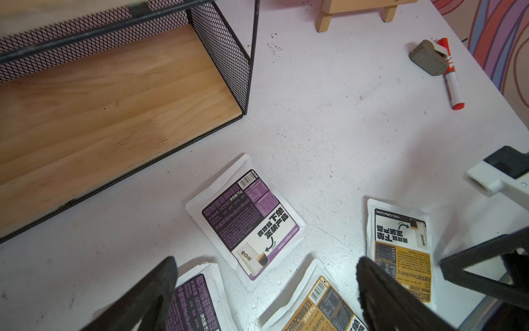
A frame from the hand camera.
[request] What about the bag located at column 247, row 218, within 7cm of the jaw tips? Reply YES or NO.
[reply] NO
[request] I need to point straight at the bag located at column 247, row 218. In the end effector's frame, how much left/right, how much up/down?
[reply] 2.2cm left, then 6.6cm down
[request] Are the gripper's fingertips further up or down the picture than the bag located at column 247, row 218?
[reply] down
